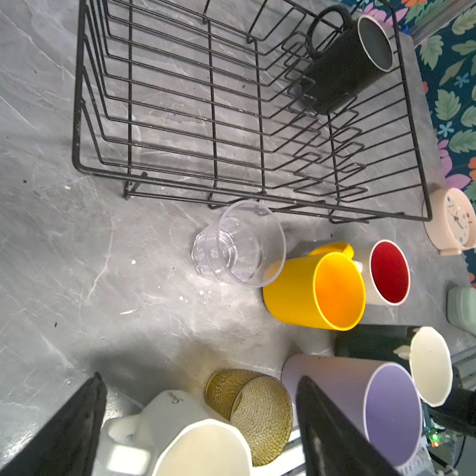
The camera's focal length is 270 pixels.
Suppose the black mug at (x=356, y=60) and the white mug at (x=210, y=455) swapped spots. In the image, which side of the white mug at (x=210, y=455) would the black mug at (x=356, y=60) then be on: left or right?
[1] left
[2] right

1

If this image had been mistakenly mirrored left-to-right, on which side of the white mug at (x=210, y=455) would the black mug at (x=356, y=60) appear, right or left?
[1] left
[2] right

1

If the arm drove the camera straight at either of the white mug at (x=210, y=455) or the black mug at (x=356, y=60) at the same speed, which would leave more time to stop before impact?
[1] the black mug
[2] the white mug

1

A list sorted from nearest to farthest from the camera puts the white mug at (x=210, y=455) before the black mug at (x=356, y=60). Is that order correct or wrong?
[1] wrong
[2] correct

2

